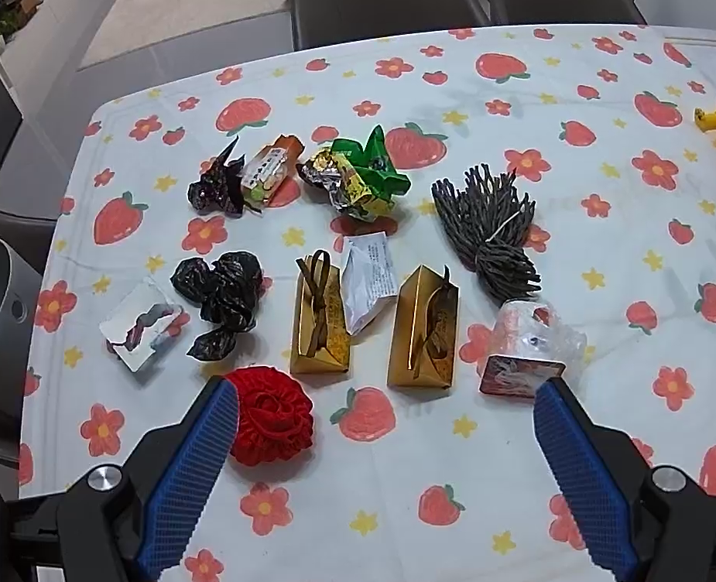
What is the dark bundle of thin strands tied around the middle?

It looks like a bunch of dark twist ties or short cords bound together.

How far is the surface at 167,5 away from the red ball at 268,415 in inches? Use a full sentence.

The surface at 167,5 and the red ball at 268,415 sit about 121 inches from each other.

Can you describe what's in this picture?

A gripper with blue-lined fingers reaches over a table with a patterned cloth, where small wrappers, bags, boxes and other odds and ends are spread out.

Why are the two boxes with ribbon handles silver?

They're actually gold, not silver.

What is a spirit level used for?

It is used to check whether a surface is perfectly horizontal or vertical.

